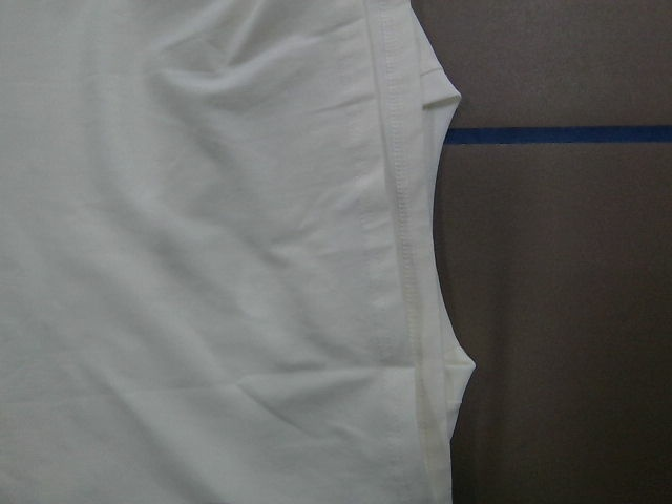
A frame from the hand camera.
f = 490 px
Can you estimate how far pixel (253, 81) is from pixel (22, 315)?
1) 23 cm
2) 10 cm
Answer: 1
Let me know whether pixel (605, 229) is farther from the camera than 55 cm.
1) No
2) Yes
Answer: 1
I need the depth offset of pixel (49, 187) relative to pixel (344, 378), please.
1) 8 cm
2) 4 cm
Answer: 2
